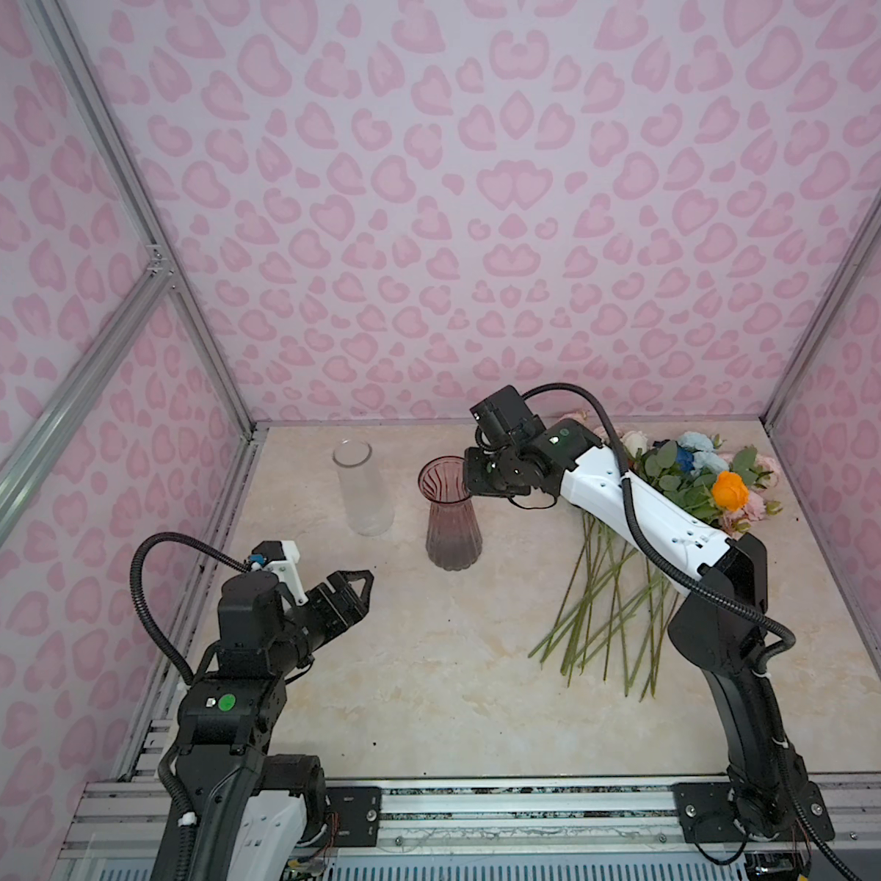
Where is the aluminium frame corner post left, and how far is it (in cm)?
(114, 151), 80.7 cm
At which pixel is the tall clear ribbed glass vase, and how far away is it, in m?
(352, 453), 0.921 m
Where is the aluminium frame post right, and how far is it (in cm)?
(818, 335), 106.6 cm
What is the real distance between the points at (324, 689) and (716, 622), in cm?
61.7
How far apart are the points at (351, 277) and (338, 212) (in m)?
0.118
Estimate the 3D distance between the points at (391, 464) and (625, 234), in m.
0.627
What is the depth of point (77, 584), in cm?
77.1
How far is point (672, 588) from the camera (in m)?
0.965
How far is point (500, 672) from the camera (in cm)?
88.1
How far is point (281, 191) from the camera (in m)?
0.894
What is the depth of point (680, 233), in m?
0.951
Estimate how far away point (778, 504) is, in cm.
105.3
